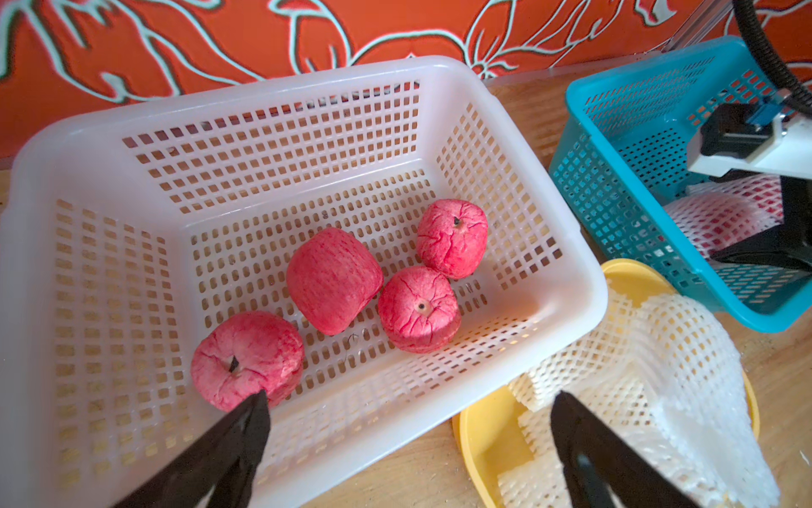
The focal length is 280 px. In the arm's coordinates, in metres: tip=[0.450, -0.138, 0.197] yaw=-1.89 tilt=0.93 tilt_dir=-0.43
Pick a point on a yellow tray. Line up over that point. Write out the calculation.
Yellow tray: pixel (495, 448)
Where the gripper would land: (390, 401)
Offset right in the image ≈ 0.099 m
Offset up in the image ≈ -0.037 m
Image right, in the arm's axes = (cos(yaw), sin(yaw)) = (cos(-1.89), sin(-1.89)) = (-0.314, -0.949)
Image up, in the arm's axes = (-sin(yaw), cos(yaw)) = (0.949, -0.314)
Move = offset right · image right + offset up · image up = 0.099 · (-0.314, -0.949) + (-0.037) · (0.949, -0.314) = (-0.066, -0.082) m
Target = tip + move = (0.450, -0.138) + (-0.066, -0.082) = (0.384, -0.220) m
Distance to move = √((-0.066)² + (-0.082)²) = 0.105 m
Lined up before moving (within 0.02 m)? 0.105 ≥ 0.02, so no
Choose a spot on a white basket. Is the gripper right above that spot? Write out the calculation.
White basket: pixel (170, 198)
Where the gripper would land: (390, 401)
Offset right in the image ≈ -0.201 m
Offset up in the image ≈ 0.155 m
Image right, in the arm's axes = (cos(yaw), sin(yaw)) = (cos(-1.89), sin(-1.89)) = (-0.314, -0.949)
Image up, in the arm's axes = (-sin(yaw), cos(yaw)) = (0.949, -0.314)
Move = offset right · image right + offset up · image up = -0.201 · (-0.314, -0.949) + 0.155 · (0.949, -0.314) = (0.210, 0.142) m
Target = tip + move = (0.450, -0.138) + (0.210, 0.142) = (0.660, 0.004) m
Distance to move = √(0.210² + 0.142²) = 0.254 m
Lined up (within 0.02 m)? 0.254 ≥ 0.02, so no
